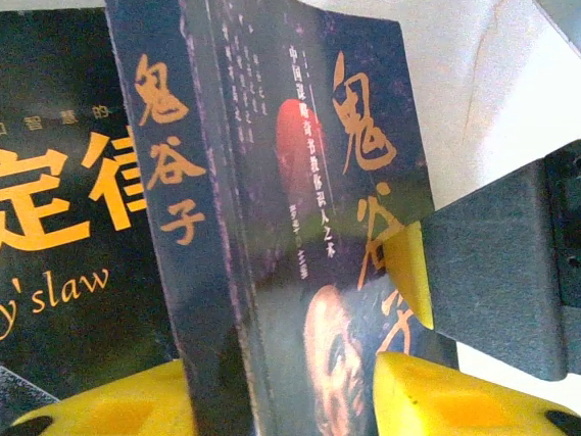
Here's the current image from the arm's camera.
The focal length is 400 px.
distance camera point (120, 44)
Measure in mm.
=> 64 mm.
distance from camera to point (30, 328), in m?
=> 0.103 m.
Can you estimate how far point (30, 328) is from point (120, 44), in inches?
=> 3.2 in.
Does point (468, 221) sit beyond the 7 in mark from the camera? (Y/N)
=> N.
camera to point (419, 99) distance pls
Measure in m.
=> 0.198 m.
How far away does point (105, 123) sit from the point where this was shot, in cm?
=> 11.2 cm.
